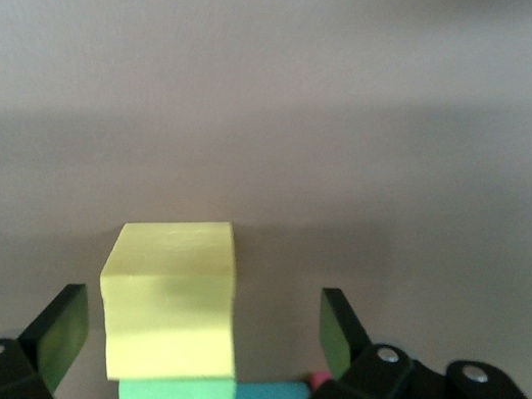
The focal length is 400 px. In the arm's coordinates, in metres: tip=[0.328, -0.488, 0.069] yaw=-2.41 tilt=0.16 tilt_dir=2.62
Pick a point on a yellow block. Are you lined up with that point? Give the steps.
Yellow block: at (168, 273)
Spot straight below the gripper: (205, 282)
Offset right in the image ≈ -0.017 m
Offset up in the image ≈ 0.005 m
Image right, in the arm's axes = (cos(yaw), sin(yaw)) = (cos(-2.41), sin(-2.41)) = (-0.744, -0.668)
Image up, in the arm's axes = (-sin(yaw), cos(yaw)) = (0.668, -0.744)
Move = offset right · image right + offset up · image up = -0.017 · (-0.744, -0.668) + 0.005 · (0.668, -0.744) = (0.016, 0.008) m
New position = tip + move = (0.328, -0.488) + (0.016, 0.008) = (0.344, -0.480) m
Length of the move = √(0.016² + 0.008²) = 0.018 m
Lined up (within 0.02 m)? 0.018 < 0.02, so yes
